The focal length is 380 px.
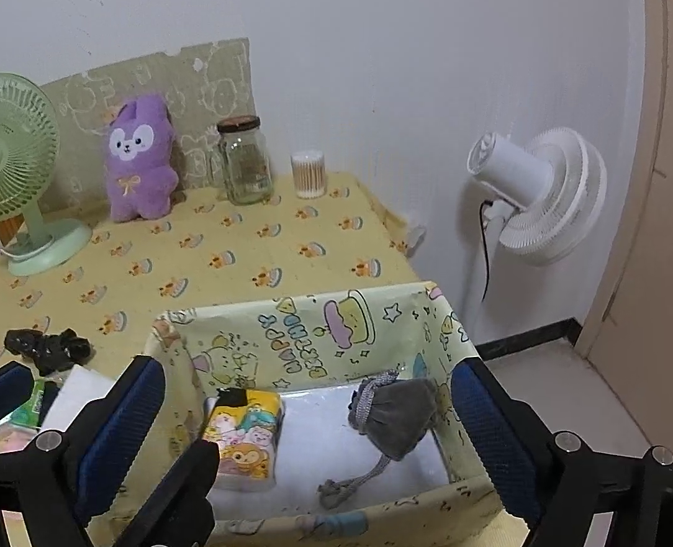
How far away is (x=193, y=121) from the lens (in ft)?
2.12

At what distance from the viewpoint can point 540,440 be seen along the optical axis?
7.3cm

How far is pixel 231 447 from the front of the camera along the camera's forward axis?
22.9 centimetres

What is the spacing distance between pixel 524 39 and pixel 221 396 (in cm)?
88.7

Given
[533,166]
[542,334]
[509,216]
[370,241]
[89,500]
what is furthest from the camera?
[542,334]

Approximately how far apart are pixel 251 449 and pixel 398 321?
0.441 feet

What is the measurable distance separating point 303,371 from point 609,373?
51.55 inches

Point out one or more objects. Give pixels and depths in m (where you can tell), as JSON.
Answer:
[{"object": "cartoon-printed tissue pack", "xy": [248, 434], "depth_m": 0.236}, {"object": "glass jar", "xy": [245, 164]}, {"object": "purple plush", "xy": [140, 158], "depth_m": 0.563}, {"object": "paper-wrapped box", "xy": [310, 338], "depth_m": 0.267}, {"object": "grey drawstring pouch", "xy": [397, 419], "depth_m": 0.235}, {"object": "cotton-swab tub", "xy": [308, 171], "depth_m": 0.618}]

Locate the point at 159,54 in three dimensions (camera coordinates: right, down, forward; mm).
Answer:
(-316, -397, 559)

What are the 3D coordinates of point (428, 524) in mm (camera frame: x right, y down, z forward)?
(44, 115, 145)

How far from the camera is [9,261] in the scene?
1.595 ft

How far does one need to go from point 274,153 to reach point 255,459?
2.003 feet

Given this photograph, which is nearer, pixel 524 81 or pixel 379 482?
pixel 379 482

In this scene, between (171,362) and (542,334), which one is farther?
(542,334)

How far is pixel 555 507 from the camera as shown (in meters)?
0.05

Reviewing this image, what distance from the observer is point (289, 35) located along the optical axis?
0.59 metres

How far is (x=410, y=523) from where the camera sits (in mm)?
138

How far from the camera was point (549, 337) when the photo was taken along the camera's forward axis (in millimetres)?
1283
